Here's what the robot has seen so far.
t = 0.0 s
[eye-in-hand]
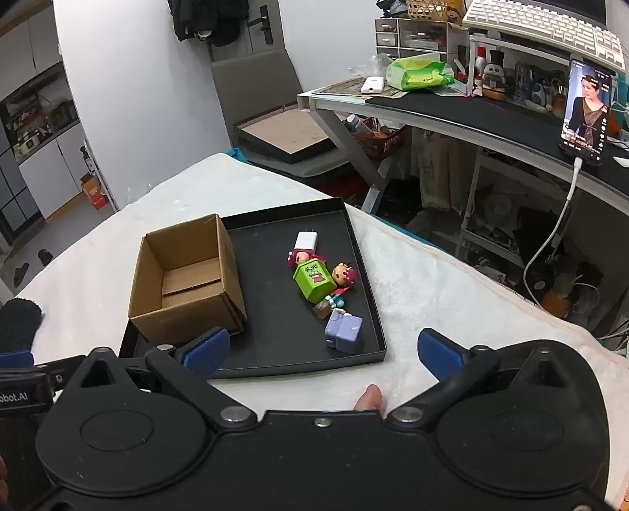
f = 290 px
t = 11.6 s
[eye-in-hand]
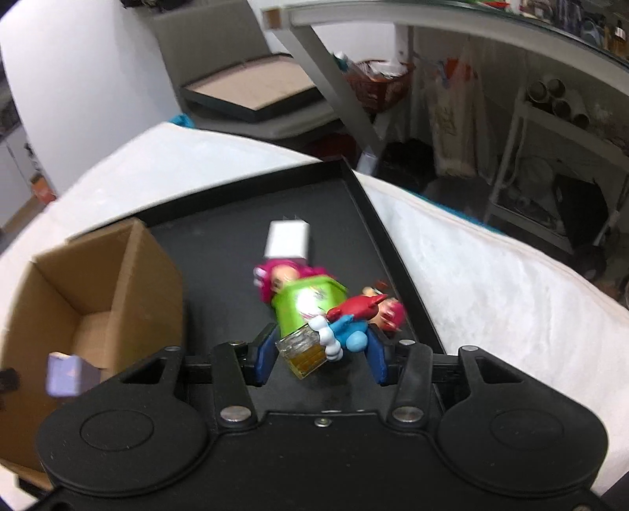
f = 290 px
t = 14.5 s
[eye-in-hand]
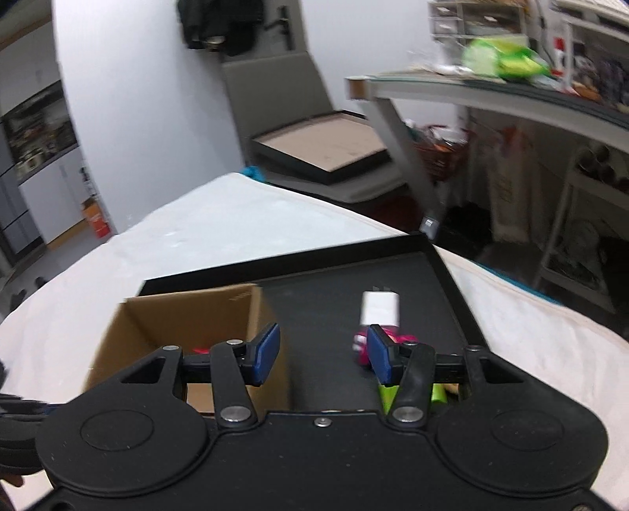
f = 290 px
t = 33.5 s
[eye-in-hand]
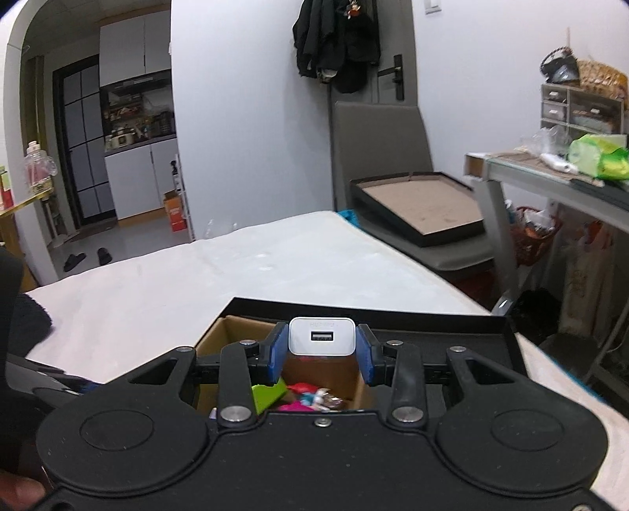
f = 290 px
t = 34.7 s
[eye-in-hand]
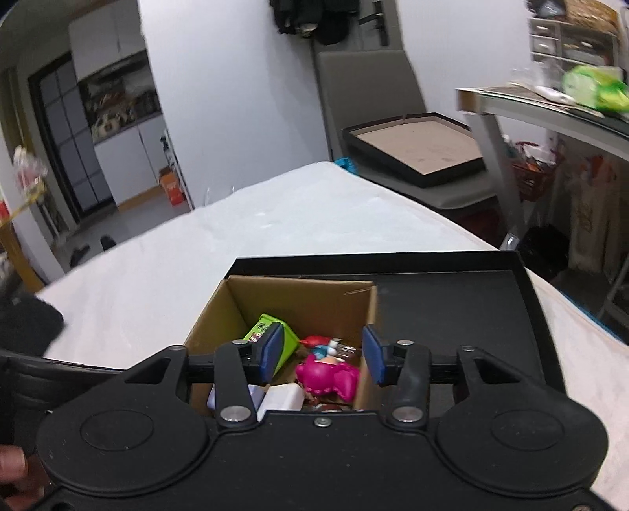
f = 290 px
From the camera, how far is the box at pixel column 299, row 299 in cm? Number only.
27.7
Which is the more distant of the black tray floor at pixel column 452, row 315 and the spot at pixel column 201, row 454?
black tray floor at pixel column 452, row 315
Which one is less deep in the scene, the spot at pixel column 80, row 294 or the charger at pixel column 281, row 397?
charger at pixel column 281, row 397
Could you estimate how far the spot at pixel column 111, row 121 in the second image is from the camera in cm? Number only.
113.3
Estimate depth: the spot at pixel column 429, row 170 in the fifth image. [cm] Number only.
66.4
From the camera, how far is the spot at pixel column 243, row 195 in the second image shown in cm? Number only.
33.6
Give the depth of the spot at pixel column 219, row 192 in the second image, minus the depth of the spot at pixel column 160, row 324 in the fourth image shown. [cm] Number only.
-10.6
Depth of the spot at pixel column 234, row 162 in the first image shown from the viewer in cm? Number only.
86.1
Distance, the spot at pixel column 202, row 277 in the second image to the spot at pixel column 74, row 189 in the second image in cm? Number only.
56.0
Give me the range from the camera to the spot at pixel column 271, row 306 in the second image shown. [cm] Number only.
24.8
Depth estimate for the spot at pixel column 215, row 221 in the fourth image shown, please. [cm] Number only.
159.4
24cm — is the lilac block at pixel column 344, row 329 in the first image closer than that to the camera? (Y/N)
N
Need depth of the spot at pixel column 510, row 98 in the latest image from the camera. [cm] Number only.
29.5
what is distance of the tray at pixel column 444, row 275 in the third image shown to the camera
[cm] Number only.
31.9
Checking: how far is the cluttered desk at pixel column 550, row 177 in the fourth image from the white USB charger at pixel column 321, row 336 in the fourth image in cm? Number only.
36.7
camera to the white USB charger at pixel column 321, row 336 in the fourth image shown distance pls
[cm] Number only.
12.9
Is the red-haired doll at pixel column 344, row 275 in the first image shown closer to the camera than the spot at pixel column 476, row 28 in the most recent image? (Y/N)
Y
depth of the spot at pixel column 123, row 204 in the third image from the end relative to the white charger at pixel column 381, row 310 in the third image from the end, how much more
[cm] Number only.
101.7
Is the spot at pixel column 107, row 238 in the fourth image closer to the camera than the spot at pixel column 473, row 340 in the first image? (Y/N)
N
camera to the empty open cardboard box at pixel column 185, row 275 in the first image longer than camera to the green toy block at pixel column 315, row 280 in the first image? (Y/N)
Y
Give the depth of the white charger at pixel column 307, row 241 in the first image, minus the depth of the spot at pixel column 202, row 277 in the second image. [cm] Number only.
25.4
